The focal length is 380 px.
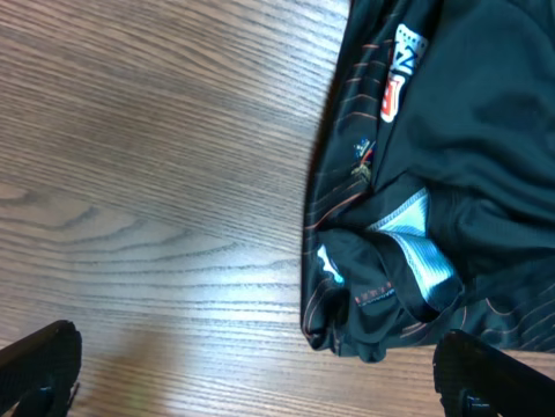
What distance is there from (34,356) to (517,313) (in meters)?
0.31

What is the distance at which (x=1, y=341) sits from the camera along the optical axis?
0.858ft

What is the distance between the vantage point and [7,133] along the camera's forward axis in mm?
213

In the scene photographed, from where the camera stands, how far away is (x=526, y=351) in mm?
302

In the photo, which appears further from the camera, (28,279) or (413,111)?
(28,279)

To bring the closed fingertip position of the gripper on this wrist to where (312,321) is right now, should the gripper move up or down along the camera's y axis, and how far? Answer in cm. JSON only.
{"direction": "down", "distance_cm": 4.3}

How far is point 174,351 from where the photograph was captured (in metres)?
0.28

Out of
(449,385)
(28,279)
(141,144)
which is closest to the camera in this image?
(449,385)

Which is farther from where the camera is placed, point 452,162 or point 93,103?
point 452,162

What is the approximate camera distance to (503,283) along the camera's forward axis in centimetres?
26.5

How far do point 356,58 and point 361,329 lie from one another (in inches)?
6.41

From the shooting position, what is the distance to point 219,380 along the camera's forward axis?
0.959 feet

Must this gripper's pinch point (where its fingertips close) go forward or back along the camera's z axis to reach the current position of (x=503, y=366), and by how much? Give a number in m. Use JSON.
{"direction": "back", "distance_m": 0.022}

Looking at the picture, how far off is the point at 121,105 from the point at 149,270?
10.9 centimetres

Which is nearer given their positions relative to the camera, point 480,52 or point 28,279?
point 480,52

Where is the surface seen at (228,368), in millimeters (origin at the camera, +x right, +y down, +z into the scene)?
(-38, 124, 289)

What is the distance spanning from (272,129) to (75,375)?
0.17 m

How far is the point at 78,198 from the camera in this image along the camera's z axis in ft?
0.76

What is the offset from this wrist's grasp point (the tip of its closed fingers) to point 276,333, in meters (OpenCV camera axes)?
(0.005, 0.059, 0.186)

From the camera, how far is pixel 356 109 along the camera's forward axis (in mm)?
213

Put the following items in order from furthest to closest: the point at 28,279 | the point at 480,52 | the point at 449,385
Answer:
the point at 28,279 → the point at 480,52 → the point at 449,385

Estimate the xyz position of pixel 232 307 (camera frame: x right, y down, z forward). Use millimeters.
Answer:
(-32, 71, 269)

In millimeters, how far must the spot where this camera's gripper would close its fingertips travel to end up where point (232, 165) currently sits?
152

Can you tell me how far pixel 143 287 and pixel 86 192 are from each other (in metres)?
0.08

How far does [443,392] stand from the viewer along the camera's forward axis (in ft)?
0.31

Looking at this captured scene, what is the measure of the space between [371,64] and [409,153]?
5.8cm

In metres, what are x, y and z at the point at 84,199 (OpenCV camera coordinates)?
(-0.122, -0.006, 0.231)
